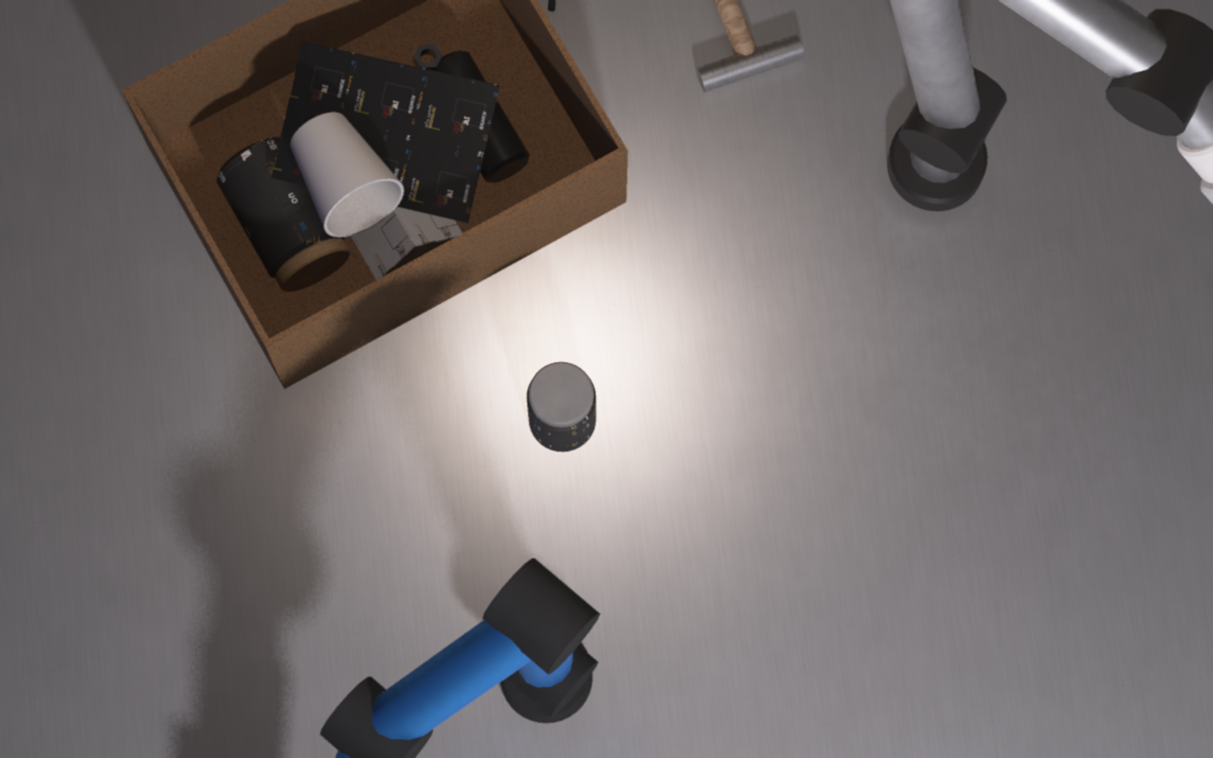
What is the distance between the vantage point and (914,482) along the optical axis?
3.022 m

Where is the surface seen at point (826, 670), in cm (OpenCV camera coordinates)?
(21.8, 28.9, 297.6)

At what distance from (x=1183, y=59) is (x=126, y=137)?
111.8cm

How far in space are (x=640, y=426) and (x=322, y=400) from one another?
323 mm

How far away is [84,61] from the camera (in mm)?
3126

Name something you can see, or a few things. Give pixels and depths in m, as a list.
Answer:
- hammer (745,51): 3.104 m

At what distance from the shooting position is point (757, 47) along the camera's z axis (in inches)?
122.42

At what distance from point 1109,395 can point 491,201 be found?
0.661 meters

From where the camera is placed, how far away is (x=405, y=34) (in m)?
3.131

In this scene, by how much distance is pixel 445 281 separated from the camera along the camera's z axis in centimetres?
300.2

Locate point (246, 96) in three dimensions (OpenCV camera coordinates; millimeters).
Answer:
(-373, -293, 3113)

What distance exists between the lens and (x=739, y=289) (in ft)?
10.070

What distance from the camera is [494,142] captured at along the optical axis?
304.7cm

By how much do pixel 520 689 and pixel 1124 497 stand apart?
0.645 metres

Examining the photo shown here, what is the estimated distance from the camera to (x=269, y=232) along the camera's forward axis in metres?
2.996
